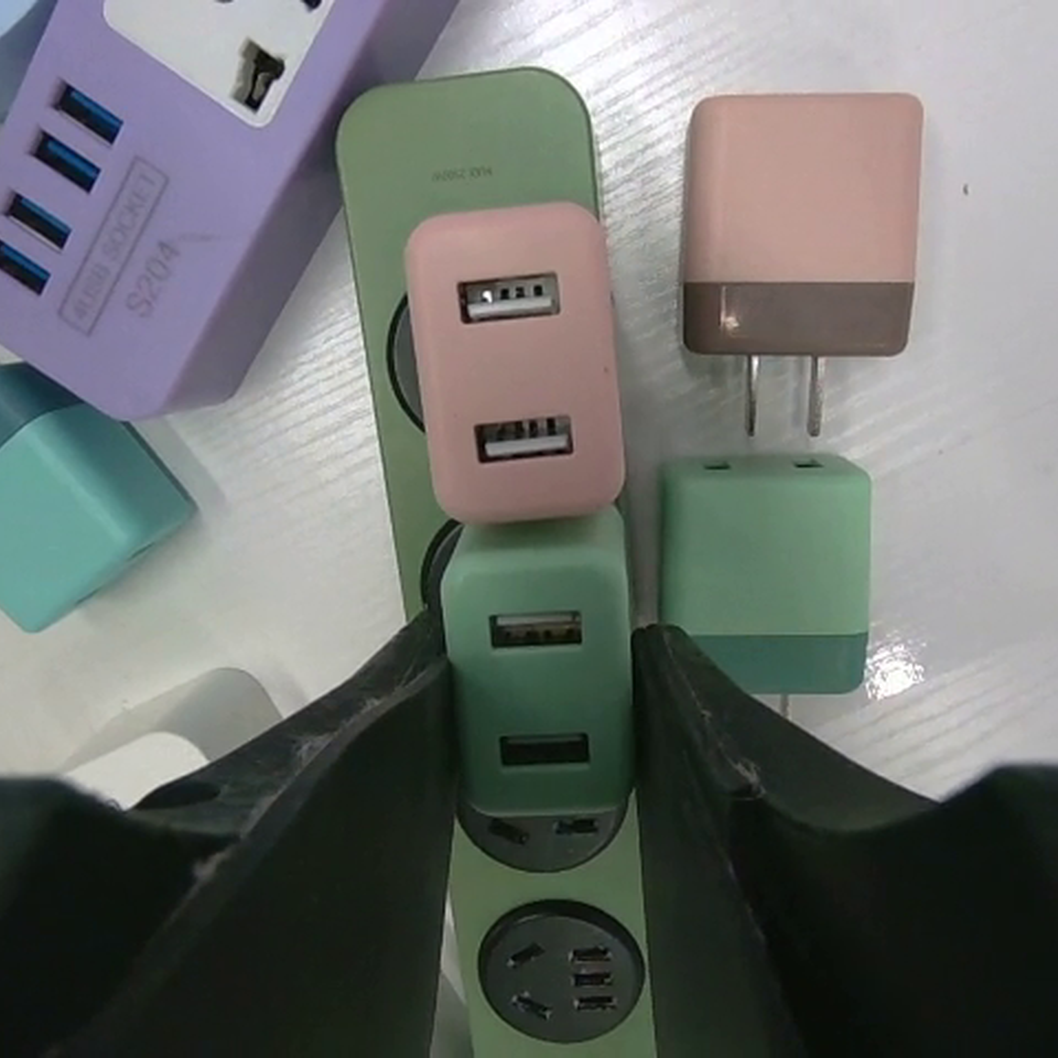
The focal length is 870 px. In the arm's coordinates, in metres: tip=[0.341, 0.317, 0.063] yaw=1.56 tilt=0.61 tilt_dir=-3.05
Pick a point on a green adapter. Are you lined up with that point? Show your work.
Green adapter: pixel (768, 534)
Where the gripper would land, going straight down: (548, 630)
Offset right in the image ≈ 0.040 m
Offset up in the image ≈ 0.011 m
Image right, in the arm's axes = (cos(yaw), sin(yaw)) = (cos(1.56), sin(1.56)) = (0.011, 1.000)
Image up, in the arm's axes = (-sin(yaw), cos(yaw)) = (-1.000, 0.011)
Move = offset right × image right + offset up × image up = 0.040 × (0.011, 1.000) + 0.011 × (-1.000, 0.011) = (-0.011, 0.040) m
Goal = tip + move = (0.341, 0.317) + (-0.011, 0.040) = (0.330, 0.357) m
Distance to move = √((-0.011)² + 0.040²) = 0.041 m
Lined up (within 0.02 m)? 0.041 ≥ 0.02, so no
